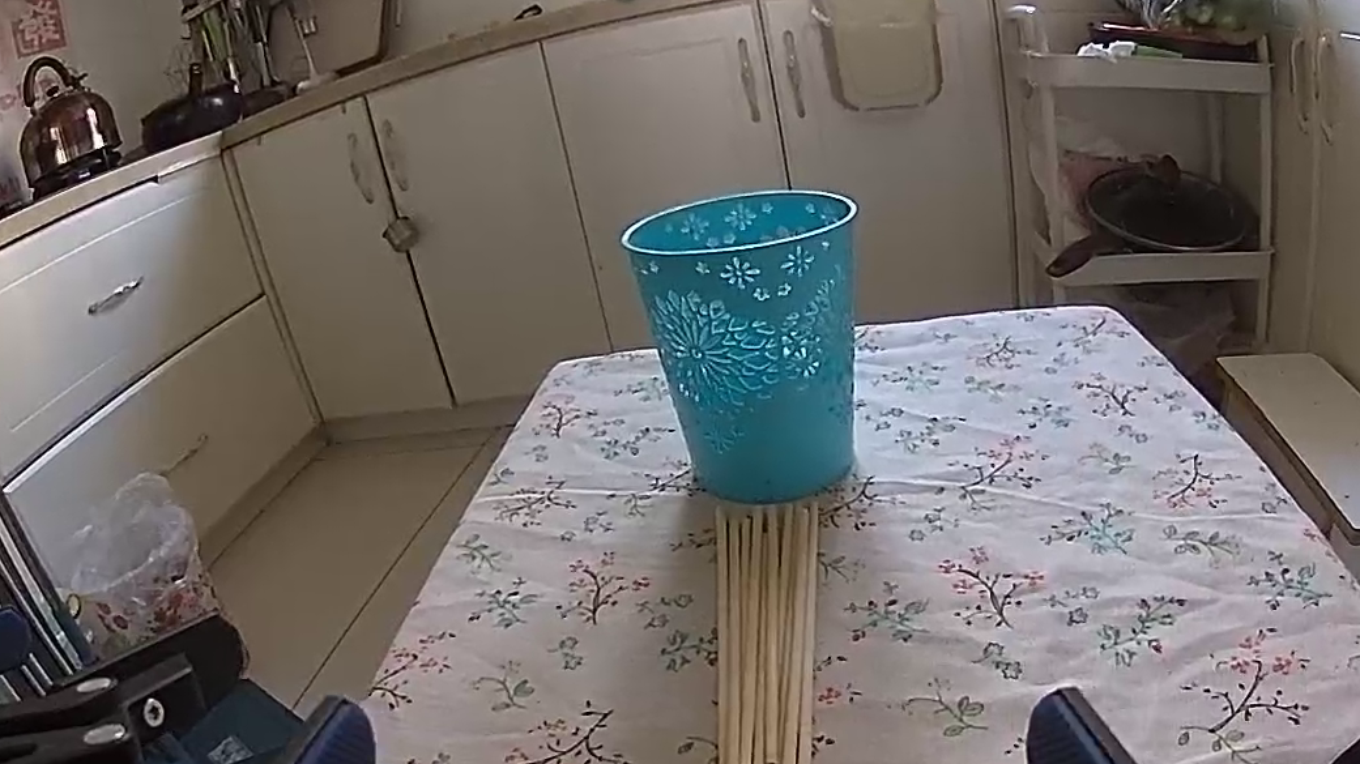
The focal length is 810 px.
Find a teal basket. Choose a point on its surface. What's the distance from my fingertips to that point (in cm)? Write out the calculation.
Where the fingertips would meet: at (711, 703), depth ≈ 12.9 cm
Teal basket: at (749, 280), depth ≈ 39.1 cm
Forward = object depth − fingertip depth = 39.1 − 12.9 = 26.2 cm
Right of the fingertips ≈ 2.1 cm
Down from the fingertips ≈ -13.6 cm
Straight-line distance = √(forward² + right² + down²) = √(26.2² + 2.1² + (-13.6)²) = 29.6 cm
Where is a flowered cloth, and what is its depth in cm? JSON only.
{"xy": [1045, 509], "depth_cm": 41.5}
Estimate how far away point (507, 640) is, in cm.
40.0
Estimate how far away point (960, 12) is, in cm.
104.3
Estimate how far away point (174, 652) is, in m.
0.14
